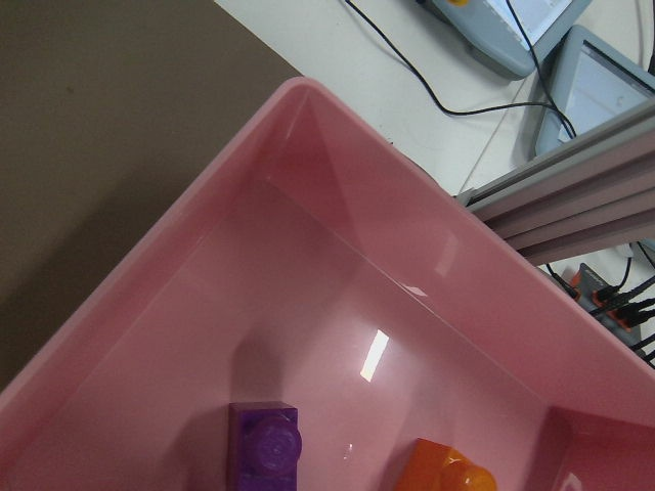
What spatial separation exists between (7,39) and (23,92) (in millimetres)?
42

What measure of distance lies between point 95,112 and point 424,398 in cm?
33.2

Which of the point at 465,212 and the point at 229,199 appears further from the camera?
the point at 229,199

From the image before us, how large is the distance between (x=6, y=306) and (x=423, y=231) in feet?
0.931

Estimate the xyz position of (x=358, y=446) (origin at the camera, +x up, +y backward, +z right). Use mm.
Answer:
(-147, -354, 23)

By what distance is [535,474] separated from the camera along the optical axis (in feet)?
1.269

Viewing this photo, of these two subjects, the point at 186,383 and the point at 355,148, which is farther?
the point at 186,383

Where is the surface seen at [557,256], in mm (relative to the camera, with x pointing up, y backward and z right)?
(-6, -341, 164)

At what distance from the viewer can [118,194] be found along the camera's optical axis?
1.131 feet

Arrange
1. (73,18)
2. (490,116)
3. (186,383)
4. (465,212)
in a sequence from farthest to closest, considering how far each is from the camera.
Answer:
(490,116), (73,18), (186,383), (465,212)

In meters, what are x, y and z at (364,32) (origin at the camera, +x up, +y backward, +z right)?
(0.255, -0.560, 0.043)

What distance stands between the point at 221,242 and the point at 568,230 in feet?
0.808

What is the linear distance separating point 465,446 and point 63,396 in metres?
0.291

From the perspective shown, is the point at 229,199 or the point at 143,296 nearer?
the point at 143,296

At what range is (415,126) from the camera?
1.810ft

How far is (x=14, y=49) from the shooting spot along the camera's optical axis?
34.3 centimetres

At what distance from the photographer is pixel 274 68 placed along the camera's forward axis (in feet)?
1.303

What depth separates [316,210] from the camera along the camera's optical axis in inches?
14.90

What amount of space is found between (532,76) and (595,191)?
35.1cm

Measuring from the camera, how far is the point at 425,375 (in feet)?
1.242

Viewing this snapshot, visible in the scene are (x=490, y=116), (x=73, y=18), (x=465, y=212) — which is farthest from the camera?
(x=490, y=116)

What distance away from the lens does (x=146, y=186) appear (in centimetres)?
35.1

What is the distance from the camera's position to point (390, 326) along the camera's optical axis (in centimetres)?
37.9
